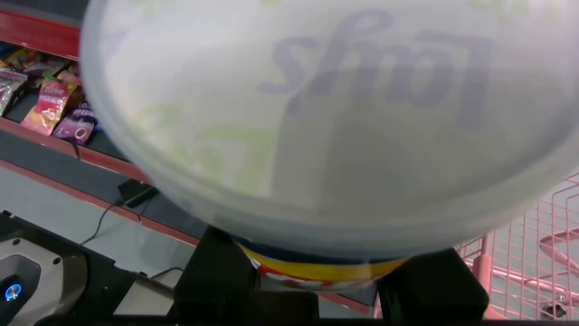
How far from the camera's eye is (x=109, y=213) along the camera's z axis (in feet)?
3.947

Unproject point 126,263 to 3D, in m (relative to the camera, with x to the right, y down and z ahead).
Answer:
(-0.616, 0.388, 1.130)

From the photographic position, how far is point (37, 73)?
91.8 centimetres

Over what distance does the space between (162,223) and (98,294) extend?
0.840 m

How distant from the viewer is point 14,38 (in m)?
0.386

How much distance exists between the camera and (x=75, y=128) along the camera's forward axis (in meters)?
0.798

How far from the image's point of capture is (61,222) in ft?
3.999

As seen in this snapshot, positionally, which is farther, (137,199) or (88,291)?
(137,199)

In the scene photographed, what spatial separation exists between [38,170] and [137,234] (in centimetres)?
50.6

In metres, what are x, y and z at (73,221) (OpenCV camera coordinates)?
(-0.878, 0.242, 1.214)

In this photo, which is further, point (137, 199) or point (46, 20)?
point (137, 199)

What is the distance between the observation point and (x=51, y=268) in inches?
12.66

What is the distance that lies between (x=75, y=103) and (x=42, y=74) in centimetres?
19.2

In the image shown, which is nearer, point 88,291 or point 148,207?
point 88,291

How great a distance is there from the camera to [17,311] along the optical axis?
29.6cm

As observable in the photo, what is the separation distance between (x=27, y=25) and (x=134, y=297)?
1.168ft

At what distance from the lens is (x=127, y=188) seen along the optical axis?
3.701 ft

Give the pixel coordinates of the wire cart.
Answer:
(535, 244)
